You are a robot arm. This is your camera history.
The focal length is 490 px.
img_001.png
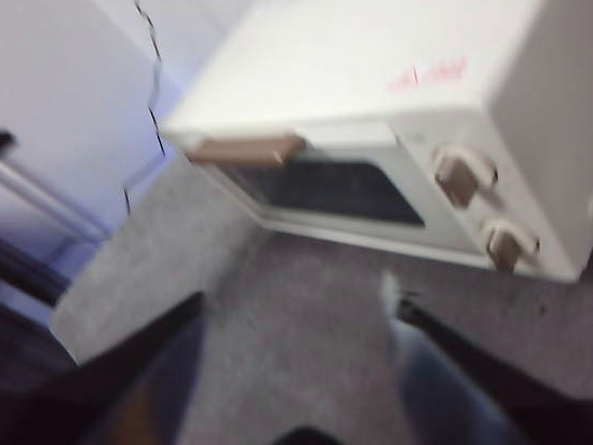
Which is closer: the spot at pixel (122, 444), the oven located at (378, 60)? spot at pixel (122, 444)
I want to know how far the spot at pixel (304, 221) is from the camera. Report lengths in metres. 0.521
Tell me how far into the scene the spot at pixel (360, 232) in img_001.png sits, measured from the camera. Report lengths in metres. 0.460
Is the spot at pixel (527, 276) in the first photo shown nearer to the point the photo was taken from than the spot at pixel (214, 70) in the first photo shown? yep
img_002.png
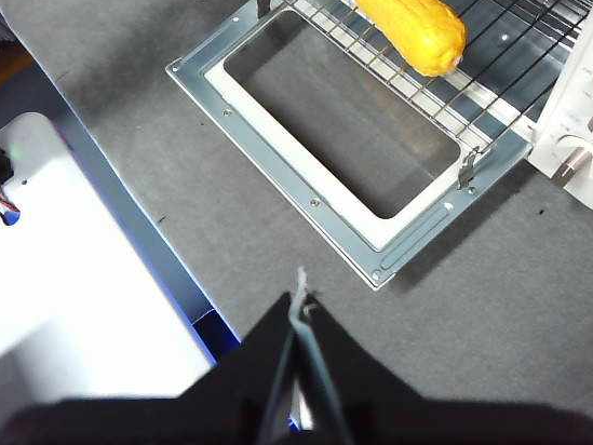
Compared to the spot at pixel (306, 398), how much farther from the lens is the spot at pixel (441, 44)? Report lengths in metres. 0.213
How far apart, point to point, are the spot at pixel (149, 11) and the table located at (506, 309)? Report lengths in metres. 0.479
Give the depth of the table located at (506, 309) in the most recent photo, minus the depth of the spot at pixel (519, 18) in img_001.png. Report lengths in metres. 0.125
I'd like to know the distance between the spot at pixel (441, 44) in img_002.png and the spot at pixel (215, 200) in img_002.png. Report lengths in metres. 0.238
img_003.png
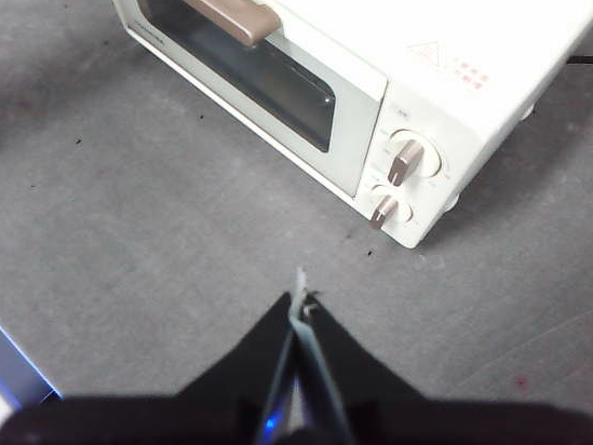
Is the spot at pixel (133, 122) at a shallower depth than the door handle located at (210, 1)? nope
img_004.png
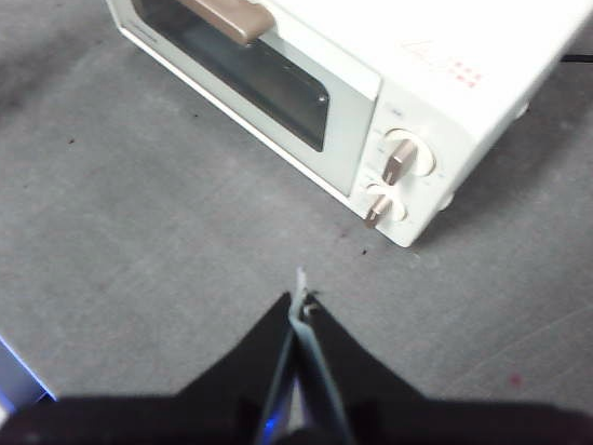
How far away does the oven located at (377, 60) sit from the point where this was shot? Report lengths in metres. 0.269
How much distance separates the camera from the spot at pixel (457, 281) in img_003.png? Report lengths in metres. 0.429
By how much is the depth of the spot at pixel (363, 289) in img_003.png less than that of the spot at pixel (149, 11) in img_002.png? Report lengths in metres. 0.122
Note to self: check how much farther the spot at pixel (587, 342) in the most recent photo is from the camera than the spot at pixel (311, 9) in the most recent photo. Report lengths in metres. 0.132
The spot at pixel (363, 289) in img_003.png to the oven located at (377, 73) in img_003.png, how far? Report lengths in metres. 0.207
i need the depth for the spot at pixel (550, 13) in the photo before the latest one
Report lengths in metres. 0.283
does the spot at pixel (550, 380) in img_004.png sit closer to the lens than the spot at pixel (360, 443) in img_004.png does nope
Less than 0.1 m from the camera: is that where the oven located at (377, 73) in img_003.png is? nope
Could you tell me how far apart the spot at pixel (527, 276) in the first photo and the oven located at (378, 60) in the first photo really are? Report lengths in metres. 0.208
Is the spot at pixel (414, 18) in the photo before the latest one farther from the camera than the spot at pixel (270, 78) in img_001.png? nope
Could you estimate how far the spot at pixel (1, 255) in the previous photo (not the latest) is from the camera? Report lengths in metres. 0.426
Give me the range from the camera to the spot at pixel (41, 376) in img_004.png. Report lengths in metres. 0.387
